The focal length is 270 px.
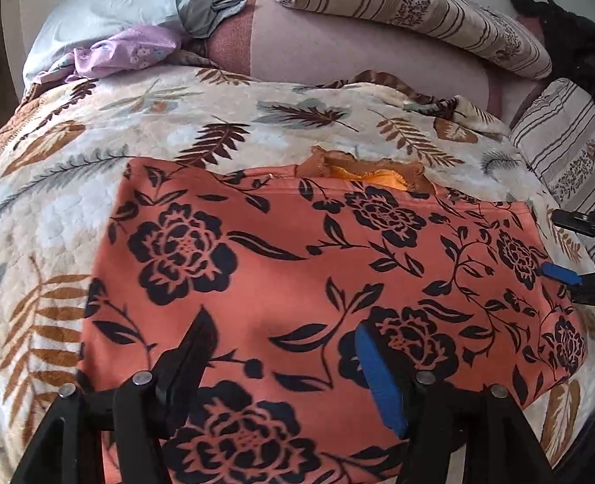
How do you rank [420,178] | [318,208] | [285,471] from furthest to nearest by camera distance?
[420,178], [318,208], [285,471]

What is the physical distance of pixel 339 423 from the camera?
0.398ft

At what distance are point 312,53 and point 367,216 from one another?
445 mm

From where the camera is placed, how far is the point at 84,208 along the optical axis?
0.208 metres

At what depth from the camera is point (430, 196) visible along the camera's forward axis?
273mm

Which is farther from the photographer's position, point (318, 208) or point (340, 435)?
point (318, 208)

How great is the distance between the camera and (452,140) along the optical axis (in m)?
0.452

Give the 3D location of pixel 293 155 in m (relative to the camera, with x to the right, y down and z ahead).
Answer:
(-0.004, -0.101, 0.305)

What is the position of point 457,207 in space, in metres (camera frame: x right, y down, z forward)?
(0.189, -0.042, 0.279)

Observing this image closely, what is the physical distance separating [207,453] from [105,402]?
0.238 ft

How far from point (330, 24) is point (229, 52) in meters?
0.223

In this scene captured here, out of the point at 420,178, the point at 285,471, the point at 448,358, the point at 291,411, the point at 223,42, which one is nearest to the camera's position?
the point at 285,471

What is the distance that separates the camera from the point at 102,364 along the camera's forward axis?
0.111 metres

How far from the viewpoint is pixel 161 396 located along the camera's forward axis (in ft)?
0.205

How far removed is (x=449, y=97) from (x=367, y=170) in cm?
47.8

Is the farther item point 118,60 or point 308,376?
point 118,60

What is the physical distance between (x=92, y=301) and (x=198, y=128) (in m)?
0.263

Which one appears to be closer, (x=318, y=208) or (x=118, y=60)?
(x=318, y=208)

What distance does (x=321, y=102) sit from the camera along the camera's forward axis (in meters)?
0.425

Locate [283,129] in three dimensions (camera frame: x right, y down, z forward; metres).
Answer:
(-0.017, -0.148, 0.336)

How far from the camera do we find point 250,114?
364 millimetres

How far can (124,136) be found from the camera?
28.7cm

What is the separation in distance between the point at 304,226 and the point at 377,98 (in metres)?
0.433
